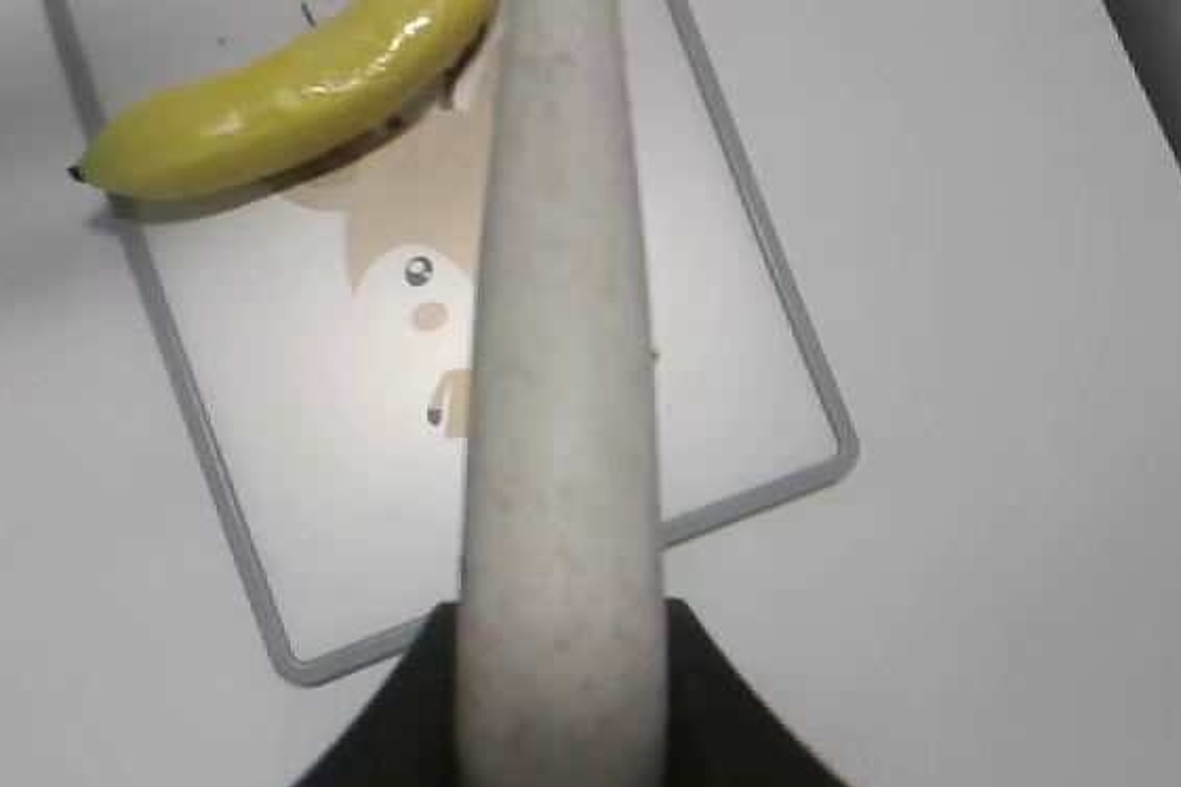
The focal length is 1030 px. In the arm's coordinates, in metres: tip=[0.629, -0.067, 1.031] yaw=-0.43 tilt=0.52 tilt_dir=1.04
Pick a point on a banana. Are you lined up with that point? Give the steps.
Banana: pixel (236, 127)
Going straight down, the gripper lands at: (564, 682)
Gap right in the picture ≈ -0.090 m
Gap up in the picture ≈ 0.161 m
Picture right, in the arm's axes = (cos(yaw), sin(yaw)) = (cos(-0.43), sin(-0.43)) = (0.909, -0.417)
Picture up, in the arm's axes = (-sin(yaw), cos(yaw)) = (0.417, 0.909)
Move = gap right × picture right + gap up × picture up = -0.090 × (0.909, -0.417) + 0.161 × (0.417, 0.909) = (-0.015, 0.184) m
New position = tip + move = (0.629, -0.067) + (-0.015, 0.184) = (0.614, 0.117) m
Distance to move = √((-0.015)² + 0.184²) = 0.185 m
Lined up (within 0.02 m)? 0.185 ≥ 0.02, so no
